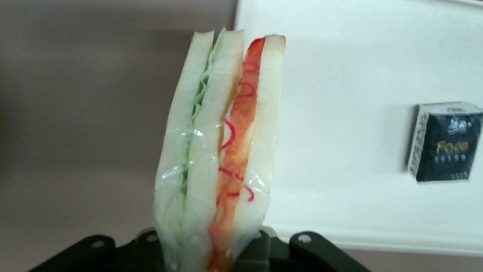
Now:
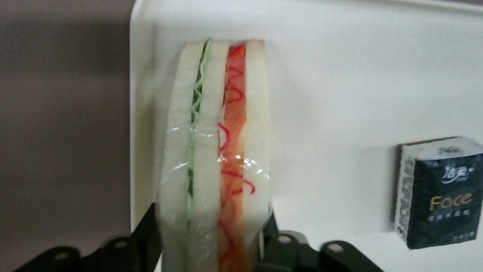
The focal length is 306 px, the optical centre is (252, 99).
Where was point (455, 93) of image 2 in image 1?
[464, 68]
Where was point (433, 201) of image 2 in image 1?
[439, 145]
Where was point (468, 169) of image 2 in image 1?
[467, 123]
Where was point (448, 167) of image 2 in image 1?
[452, 120]
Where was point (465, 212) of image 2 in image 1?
[462, 156]
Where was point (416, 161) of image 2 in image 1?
[429, 114]
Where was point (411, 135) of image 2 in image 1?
[427, 97]
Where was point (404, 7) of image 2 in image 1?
[432, 0]
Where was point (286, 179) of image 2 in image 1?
[331, 123]
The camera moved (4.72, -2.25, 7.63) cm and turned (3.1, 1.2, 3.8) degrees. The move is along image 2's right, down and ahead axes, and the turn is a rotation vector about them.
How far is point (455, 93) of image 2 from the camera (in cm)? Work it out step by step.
Same point in image 1: (464, 68)
Lens distortion: small
Without the rotation = (464, 68) rotated by (-3.1, -1.2, -3.8) degrees = (452, 71)
Shift in y = 71 - 93 = -22 px
Pixels from centre = 71 - 99 = -28 px
Depth = (focal length * move down - pixels from centre * move ahead) / shift = (306 * (-2.25) - (-28) * 7.63) / (-22) = (-688.5 - (-213.64)) / (-22) = -474.86 / (-22) = 21.6 cm
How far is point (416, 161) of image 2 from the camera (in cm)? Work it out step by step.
Same point in image 1: (429, 114)
Lens distortion: small
Without the rotation = (429, 114) rotated by (-3.1, -1.2, -3.8) degrees = (422, 119)
Shift in y = 119 - 161 = -42 px
Pixels from centre = 119 - 99 = 20 px
Depth = (focal length * move down - pixels from centre * move ahead) / shift = (306 * (-2.25) - 20 * 7.63) / (-42) = (-688.5 - 152.6) / (-42) = -841.1 / (-42) = 20.0 cm
